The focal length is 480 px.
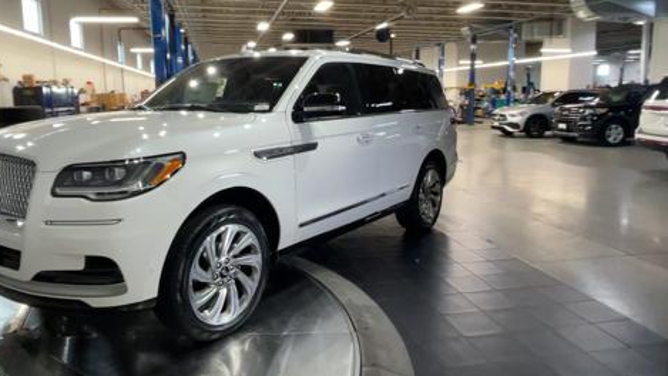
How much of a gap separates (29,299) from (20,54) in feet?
40.0

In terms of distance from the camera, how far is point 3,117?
7758 millimetres

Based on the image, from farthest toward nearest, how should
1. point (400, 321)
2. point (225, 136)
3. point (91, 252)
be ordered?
1. point (400, 321)
2. point (225, 136)
3. point (91, 252)

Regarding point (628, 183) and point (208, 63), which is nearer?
point (208, 63)

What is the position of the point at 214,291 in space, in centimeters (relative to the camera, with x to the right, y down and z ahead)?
(-65, 56, 259)

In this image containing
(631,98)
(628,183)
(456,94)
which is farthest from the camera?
(456,94)

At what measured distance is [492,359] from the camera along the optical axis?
274cm

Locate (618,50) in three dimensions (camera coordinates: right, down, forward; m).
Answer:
(21.28, -10.37, 36.80)

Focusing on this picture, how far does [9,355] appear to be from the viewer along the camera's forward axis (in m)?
2.51

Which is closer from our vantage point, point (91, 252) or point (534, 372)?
point (91, 252)

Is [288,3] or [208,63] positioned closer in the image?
[208,63]

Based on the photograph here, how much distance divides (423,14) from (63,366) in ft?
67.9

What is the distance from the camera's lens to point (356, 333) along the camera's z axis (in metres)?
2.88

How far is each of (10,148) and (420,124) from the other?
10.9 ft

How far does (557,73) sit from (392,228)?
61.0ft

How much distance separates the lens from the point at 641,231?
209 inches

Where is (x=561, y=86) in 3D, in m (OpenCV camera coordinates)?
(9.39, -4.25, 20.24)

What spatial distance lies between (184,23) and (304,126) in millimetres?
20958

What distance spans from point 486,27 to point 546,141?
1107cm

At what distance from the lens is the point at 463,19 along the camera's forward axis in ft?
72.6

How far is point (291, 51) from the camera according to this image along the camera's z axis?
349cm

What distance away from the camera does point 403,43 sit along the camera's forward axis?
102ft

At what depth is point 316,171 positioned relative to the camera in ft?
10.3
